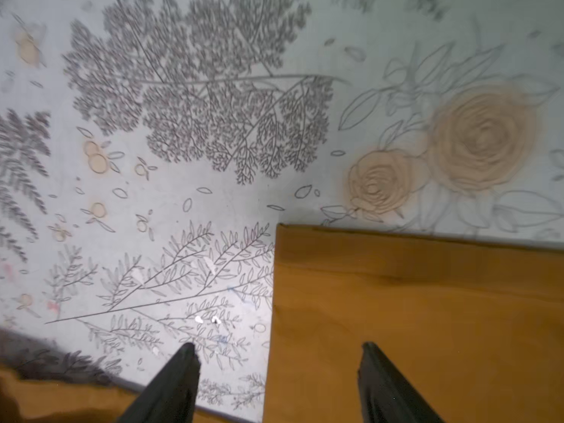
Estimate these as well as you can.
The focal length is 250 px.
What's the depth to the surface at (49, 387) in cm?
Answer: around 16.0 centimeters
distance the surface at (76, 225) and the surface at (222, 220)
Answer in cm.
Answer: around 8.9 centimeters
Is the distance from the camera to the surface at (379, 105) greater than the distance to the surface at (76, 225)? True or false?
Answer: false
